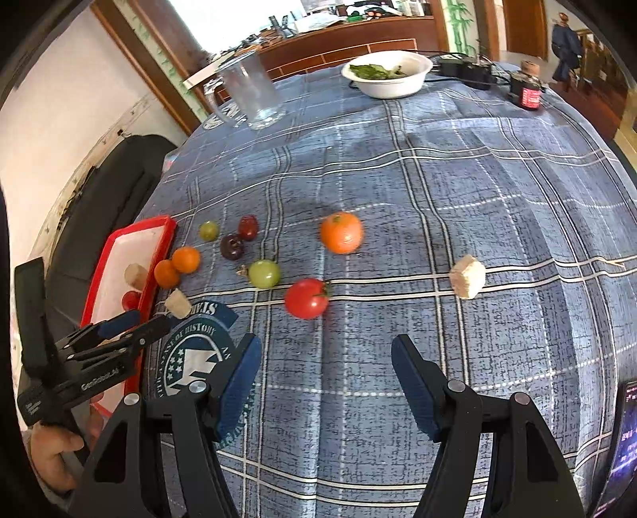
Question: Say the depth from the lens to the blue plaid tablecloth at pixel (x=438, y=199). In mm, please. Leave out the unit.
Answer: 204

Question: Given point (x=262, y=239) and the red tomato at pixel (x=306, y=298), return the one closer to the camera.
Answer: red tomato at pixel (x=306, y=298)

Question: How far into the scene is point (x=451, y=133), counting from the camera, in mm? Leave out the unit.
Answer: 239

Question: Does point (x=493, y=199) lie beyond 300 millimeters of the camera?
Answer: No.

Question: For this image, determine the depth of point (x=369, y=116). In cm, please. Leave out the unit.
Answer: 26.3

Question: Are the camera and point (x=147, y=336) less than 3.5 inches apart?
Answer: No.

